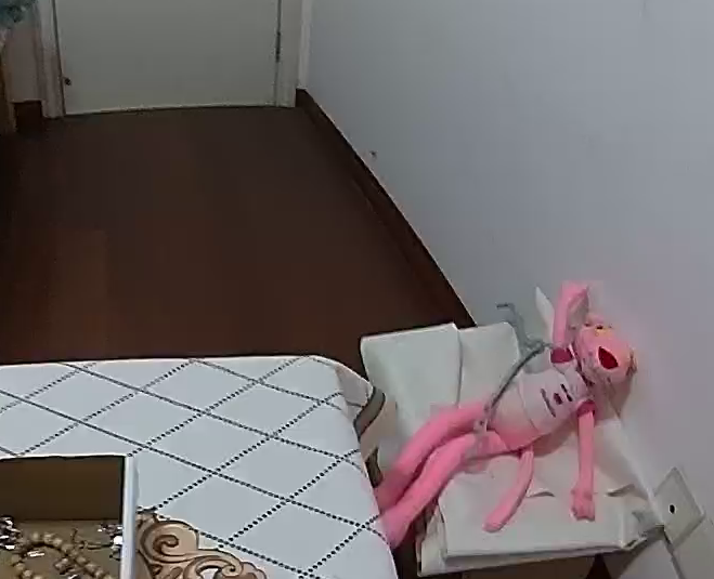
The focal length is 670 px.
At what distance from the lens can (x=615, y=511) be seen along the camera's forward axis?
0.852m

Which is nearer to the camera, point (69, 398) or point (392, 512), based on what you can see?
point (69, 398)

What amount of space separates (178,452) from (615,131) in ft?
2.453

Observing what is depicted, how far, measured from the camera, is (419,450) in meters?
0.869

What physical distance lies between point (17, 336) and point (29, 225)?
0.463 meters

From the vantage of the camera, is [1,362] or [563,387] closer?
[563,387]

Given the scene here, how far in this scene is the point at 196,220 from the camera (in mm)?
1692

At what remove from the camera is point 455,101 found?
1361mm

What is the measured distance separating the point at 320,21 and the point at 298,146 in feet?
1.483

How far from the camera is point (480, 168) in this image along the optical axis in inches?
50.60

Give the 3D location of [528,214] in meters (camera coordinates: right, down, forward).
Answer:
(0.301, -0.136, 1.139)

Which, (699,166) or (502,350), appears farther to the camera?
(502,350)

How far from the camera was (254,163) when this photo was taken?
202.8 cm

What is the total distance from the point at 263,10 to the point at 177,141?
23.41 inches

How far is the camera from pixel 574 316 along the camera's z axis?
3.144 ft

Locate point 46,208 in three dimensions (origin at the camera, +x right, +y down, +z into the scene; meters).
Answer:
(-0.817, -0.244, 1.659)

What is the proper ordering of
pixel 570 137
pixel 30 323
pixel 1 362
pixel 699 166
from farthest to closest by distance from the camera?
pixel 30 323 > pixel 1 362 > pixel 570 137 > pixel 699 166

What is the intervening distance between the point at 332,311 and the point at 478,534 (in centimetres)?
74.9

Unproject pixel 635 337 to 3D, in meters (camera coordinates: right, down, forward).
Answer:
(0.394, 0.048, 0.882)

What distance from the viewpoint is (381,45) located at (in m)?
1.707

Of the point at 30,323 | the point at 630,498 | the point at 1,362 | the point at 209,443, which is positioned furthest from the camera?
the point at 30,323

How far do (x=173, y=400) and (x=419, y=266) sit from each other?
3.565ft

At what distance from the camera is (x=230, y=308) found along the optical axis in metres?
1.405
